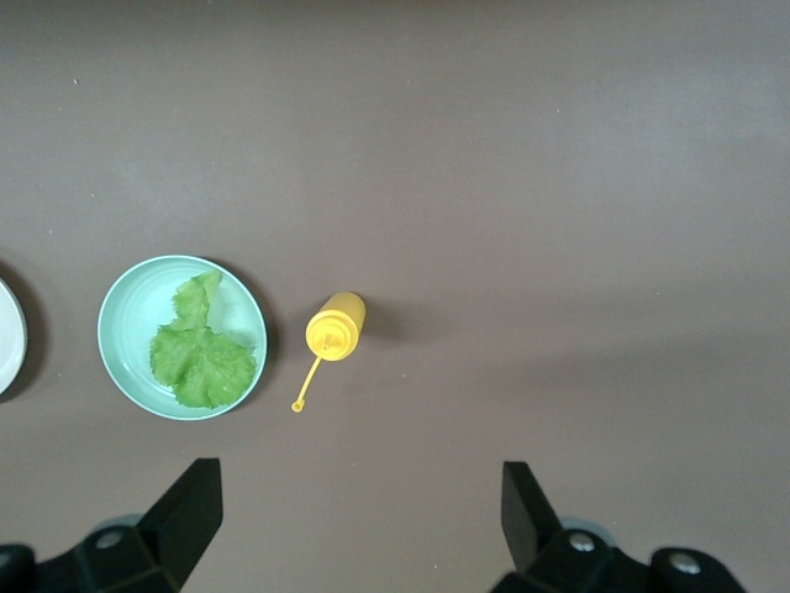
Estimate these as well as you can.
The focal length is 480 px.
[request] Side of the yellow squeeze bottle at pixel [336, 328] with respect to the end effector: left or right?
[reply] Aligning the TCP with the yellow squeeze bottle at pixel [336, 328] requires a shift to the left.
